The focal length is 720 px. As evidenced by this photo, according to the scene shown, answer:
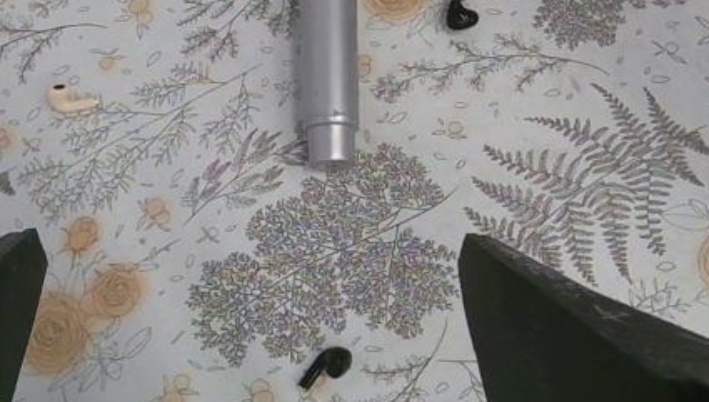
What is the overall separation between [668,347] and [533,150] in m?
0.327

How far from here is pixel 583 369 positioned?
0.327 feet

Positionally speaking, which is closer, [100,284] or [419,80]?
[100,284]

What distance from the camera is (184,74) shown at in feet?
1.371

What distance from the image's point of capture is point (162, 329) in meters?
0.383

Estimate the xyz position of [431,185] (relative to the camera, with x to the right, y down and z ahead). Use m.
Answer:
(0.041, -0.009, 0.405)

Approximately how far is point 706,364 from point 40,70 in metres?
0.415

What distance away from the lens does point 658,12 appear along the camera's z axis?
17.06 inches

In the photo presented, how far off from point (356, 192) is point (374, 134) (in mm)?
36

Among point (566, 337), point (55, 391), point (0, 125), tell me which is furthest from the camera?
point (0, 125)

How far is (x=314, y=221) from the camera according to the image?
399mm

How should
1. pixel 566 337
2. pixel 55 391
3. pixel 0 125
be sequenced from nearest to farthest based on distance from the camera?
pixel 566 337 < pixel 55 391 < pixel 0 125

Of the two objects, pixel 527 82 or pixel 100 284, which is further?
pixel 527 82

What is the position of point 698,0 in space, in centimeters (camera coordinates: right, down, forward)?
(19.6, -11.6, 43.6)

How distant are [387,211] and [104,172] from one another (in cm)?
16.4

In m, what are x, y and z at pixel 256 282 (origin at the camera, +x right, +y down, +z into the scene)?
(-0.055, 0.044, 0.390)

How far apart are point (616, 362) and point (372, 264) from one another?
30.5cm

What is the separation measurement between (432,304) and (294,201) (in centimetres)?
9.2

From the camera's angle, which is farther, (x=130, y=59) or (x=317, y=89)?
(x=130, y=59)

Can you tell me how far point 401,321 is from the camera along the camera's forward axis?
1.271ft

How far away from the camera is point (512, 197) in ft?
1.328

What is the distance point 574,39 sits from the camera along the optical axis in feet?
1.405

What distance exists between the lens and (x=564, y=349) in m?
0.105
